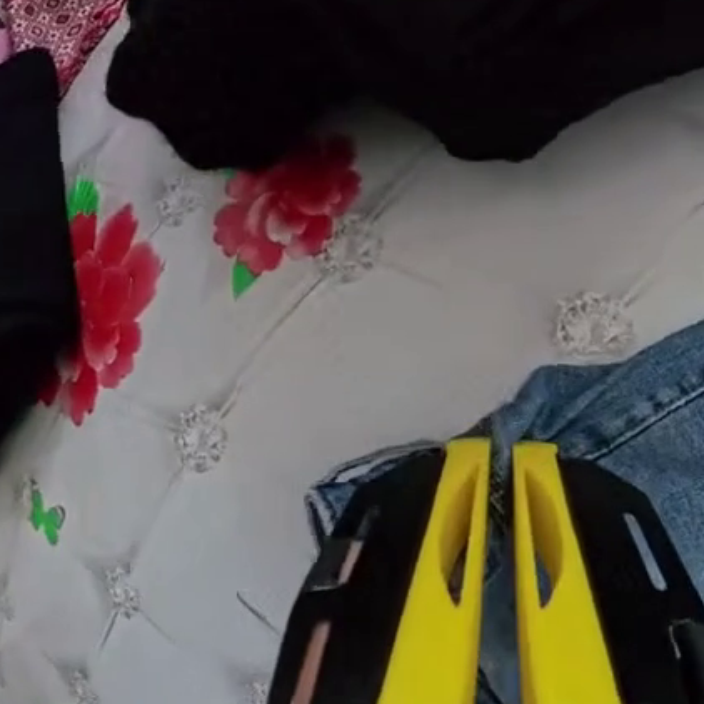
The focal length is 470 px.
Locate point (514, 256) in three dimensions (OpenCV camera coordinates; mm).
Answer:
(61, -39, 176)

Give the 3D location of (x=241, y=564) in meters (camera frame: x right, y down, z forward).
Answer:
(-0.056, 0.094, 0.207)

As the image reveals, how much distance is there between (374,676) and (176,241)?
23.7 cm

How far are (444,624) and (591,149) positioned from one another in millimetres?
186

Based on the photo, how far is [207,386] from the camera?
0.226 metres

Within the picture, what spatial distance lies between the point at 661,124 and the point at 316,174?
155mm

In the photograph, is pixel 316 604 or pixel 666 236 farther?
pixel 666 236

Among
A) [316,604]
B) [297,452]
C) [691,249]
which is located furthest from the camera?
[297,452]

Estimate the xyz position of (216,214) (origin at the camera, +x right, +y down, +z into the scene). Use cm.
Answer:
(-7.1, -7.0, 24.1)

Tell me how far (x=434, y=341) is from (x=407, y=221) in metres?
0.053

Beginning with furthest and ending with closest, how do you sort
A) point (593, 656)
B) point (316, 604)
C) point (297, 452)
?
1. point (297, 452)
2. point (316, 604)
3. point (593, 656)

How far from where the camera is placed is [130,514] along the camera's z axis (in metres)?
0.240

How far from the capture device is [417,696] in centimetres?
5.6

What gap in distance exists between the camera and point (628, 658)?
0.052m

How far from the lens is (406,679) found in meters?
0.059

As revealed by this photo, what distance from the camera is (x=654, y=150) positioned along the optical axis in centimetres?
16.1

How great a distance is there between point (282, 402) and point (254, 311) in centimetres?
4.5

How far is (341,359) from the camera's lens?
0.653ft

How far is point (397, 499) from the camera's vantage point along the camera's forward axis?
97mm

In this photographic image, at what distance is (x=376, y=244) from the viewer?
201mm

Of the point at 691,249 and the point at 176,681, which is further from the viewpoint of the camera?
the point at 176,681

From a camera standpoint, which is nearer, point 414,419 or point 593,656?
point 593,656

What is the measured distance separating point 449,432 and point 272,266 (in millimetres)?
111
